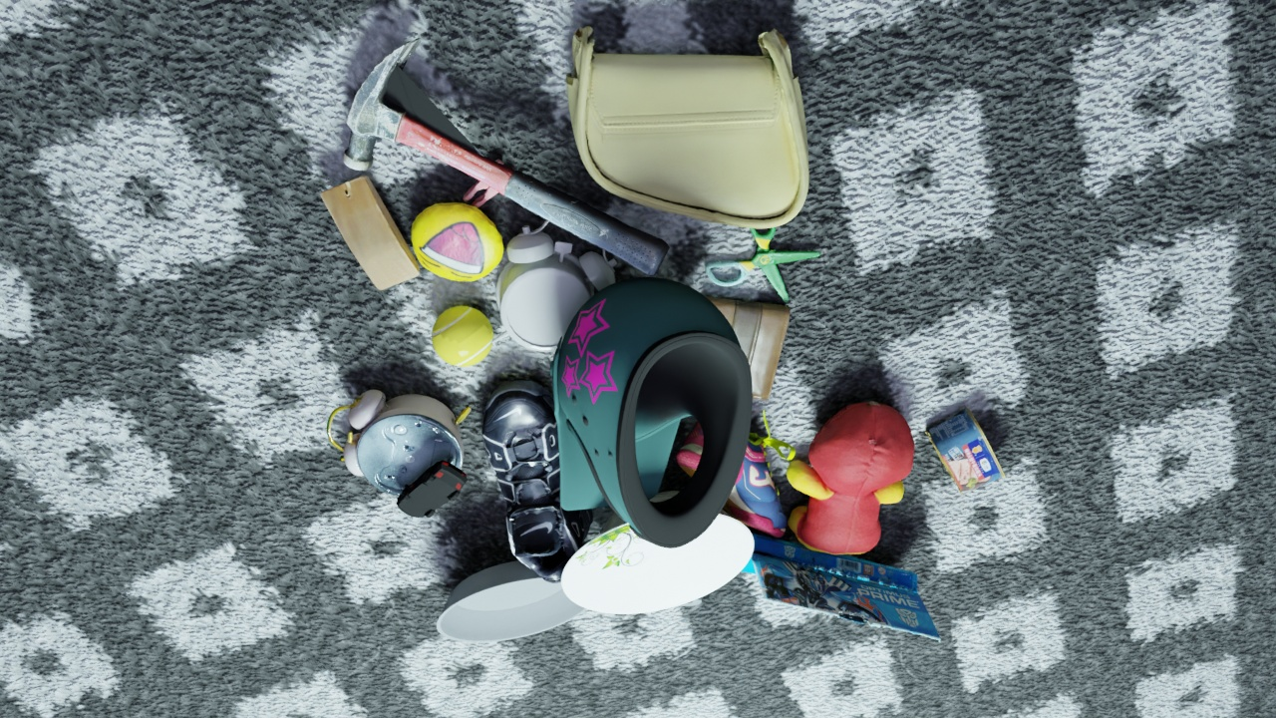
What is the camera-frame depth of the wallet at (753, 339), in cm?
103.3
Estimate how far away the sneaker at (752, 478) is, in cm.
108.7
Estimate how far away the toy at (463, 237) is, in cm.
93.4
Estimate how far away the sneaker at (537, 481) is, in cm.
104.3
